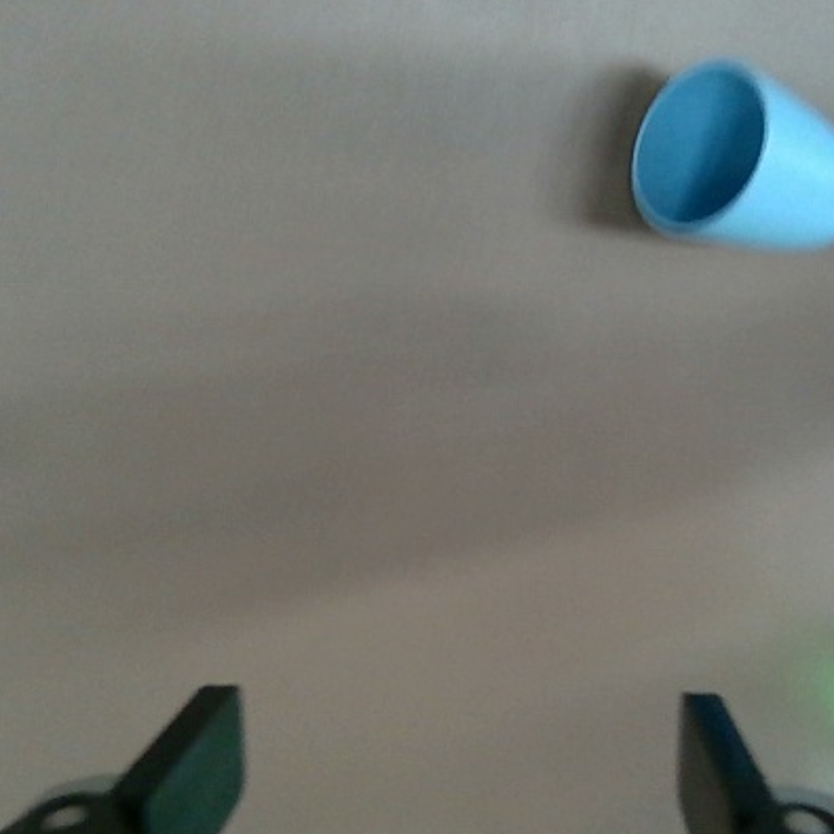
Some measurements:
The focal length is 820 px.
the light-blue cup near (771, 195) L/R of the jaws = Right
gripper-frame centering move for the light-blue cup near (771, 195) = Right: 0.120 m / up: 0.148 m
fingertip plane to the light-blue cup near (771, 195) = 0.196 m
